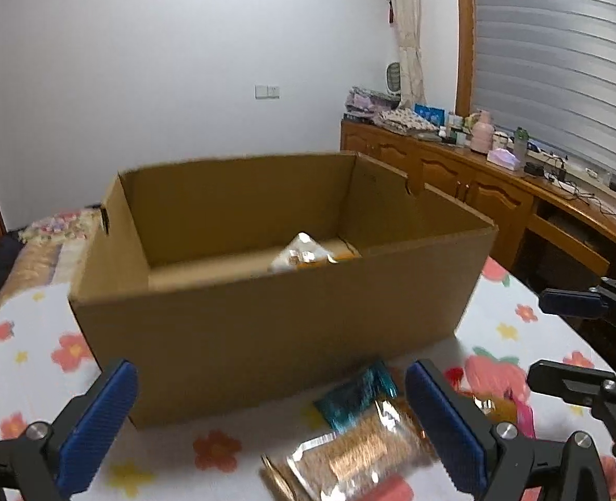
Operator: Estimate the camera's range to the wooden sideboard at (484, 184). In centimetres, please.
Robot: 132.4cm
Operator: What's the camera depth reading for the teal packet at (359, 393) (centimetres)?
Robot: 21.6cm
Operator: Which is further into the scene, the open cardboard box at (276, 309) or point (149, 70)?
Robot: point (149, 70)
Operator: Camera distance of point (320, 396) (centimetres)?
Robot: 22.9cm
